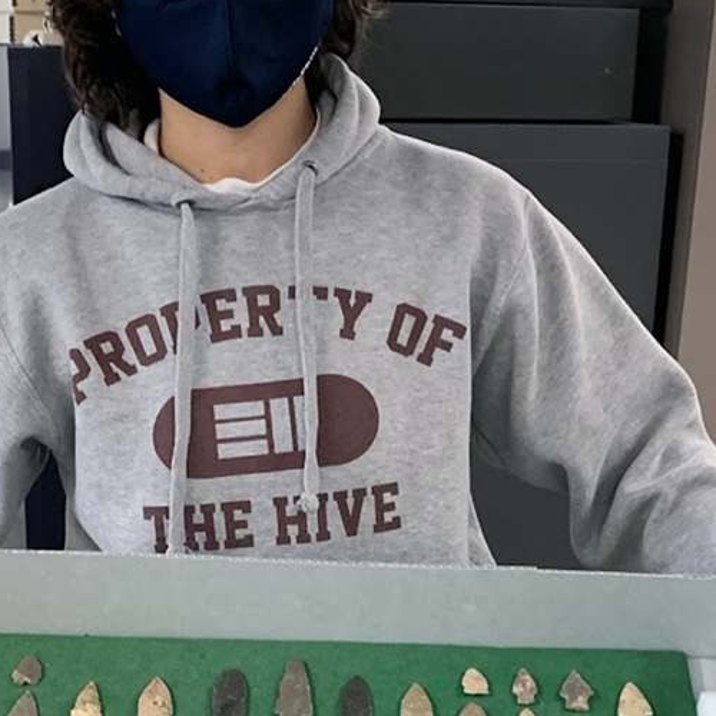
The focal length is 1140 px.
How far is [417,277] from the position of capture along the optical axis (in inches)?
39.7

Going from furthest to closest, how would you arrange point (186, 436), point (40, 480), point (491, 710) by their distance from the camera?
point (40, 480)
point (186, 436)
point (491, 710)

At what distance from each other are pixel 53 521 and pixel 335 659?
1049mm

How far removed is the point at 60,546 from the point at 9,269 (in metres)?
0.90

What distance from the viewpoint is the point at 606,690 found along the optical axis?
0.82 m

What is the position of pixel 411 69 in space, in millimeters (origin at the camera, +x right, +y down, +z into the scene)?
(77, -419, 1666)

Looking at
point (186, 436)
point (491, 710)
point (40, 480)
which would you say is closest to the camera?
point (491, 710)

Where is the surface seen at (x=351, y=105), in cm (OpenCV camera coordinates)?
(-1, -23, 106)

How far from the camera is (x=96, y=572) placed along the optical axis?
31.6 inches

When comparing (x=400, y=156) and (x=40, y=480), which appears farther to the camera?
(x=40, y=480)

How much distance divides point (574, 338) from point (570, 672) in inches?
13.0

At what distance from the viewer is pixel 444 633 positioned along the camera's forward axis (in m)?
0.83

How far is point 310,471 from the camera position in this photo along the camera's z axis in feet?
3.17

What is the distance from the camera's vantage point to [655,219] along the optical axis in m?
1.79

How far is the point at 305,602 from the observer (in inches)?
31.8

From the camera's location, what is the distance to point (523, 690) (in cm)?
81

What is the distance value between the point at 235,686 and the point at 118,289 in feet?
1.22

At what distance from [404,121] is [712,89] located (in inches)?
17.7

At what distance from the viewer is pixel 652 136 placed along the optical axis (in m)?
1.76

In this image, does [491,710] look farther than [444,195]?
No

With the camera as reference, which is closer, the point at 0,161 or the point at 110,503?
the point at 110,503

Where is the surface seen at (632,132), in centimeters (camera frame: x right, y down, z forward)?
(41, -34, 175)

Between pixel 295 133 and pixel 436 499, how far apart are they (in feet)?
1.21
